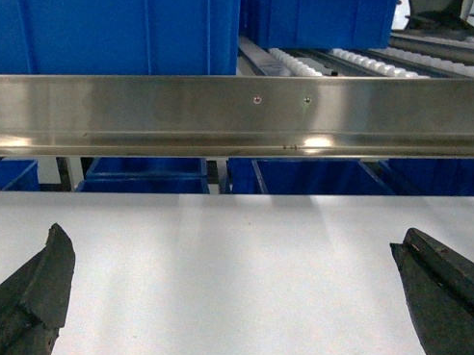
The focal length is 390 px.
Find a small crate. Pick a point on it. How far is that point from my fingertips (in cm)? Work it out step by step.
Where the fingertips would meet: pixel (237, 247), depth: about 10.0 cm
Small crate: pixel (152, 185), depth: about 109.3 cm
Forward = object depth - fingertip depth = 109.3 - 10.0 = 99.3 cm
Right of the fingertips: about -15.1 cm
Down from the fingertips: about 5.1 cm
Distance = sqrt(forward^2 + right^2 + down^2) = sqrt(99.3^2 + (-15.1)^2 + 5.1^2) = 100.6 cm
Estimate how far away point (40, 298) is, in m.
0.081
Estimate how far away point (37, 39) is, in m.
0.431
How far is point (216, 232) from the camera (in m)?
0.485
